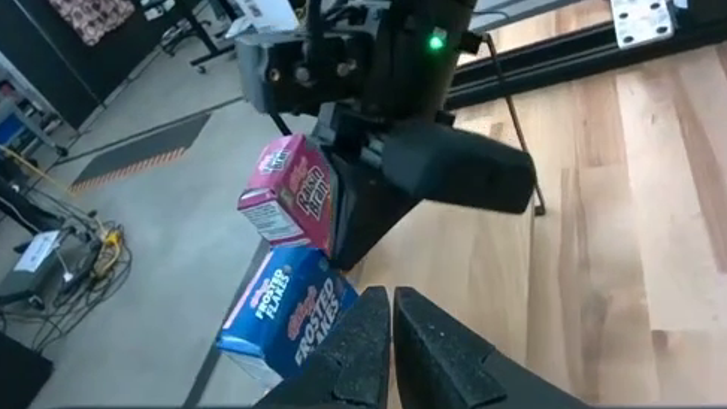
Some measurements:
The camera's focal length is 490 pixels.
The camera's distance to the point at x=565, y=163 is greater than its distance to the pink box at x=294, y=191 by 10 centimeters.
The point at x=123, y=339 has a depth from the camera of 212 centimeters.
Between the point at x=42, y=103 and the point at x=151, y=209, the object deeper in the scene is the point at x=42, y=103.
